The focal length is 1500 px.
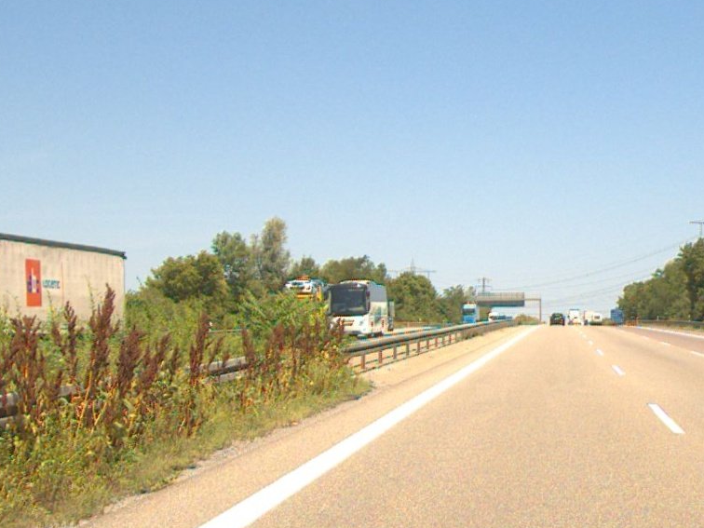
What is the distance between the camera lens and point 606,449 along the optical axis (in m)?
16.4

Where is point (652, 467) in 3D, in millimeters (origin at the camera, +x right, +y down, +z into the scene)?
(2924, 1896, 14433)

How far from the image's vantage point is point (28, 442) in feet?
39.2

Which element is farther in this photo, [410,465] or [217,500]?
[410,465]

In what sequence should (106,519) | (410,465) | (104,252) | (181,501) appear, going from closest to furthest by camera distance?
(106,519) → (181,501) → (410,465) → (104,252)

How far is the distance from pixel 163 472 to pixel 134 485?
105cm

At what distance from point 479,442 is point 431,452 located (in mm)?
1379

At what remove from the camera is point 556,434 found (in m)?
18.2

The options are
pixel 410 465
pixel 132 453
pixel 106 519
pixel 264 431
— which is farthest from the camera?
pixel 264 431

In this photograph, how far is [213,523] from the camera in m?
10.8

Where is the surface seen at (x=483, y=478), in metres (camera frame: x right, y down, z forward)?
(1.19, 1.85, 13.60)

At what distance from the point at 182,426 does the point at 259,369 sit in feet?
13.6

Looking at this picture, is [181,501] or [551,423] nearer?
[181,501]

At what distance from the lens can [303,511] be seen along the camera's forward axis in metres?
11.4

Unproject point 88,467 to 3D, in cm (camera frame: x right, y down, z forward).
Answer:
(-222, 166, 1319)

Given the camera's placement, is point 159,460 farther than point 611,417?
No

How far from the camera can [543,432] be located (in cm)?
1878

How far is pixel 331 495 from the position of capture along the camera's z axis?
12.4m

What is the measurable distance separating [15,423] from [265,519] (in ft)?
8.09

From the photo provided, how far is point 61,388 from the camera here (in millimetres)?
13071

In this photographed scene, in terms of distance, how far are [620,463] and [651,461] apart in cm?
40

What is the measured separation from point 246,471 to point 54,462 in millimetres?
2480

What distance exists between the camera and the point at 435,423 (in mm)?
19883
